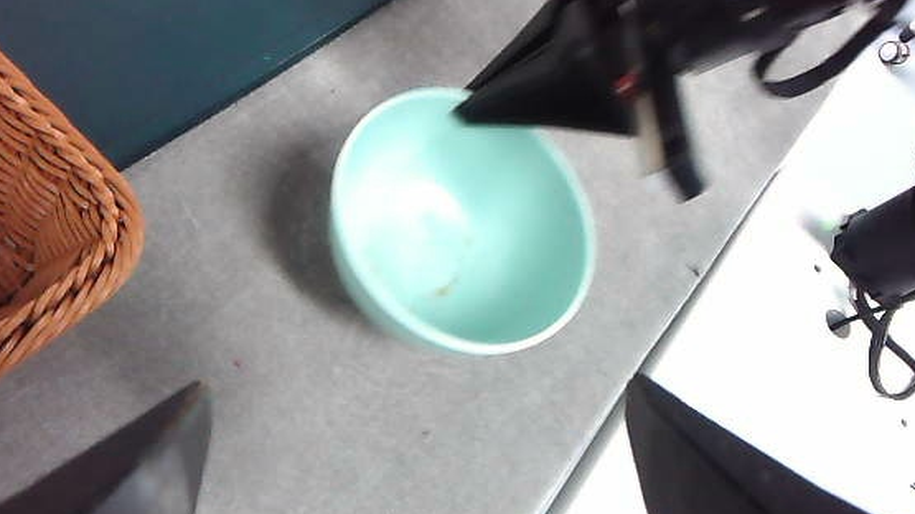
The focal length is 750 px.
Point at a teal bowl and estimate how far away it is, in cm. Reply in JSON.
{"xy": [459, 229], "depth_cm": 39.4}
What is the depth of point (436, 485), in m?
0.343
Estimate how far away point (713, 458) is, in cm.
9.2
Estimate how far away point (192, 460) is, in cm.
11.2
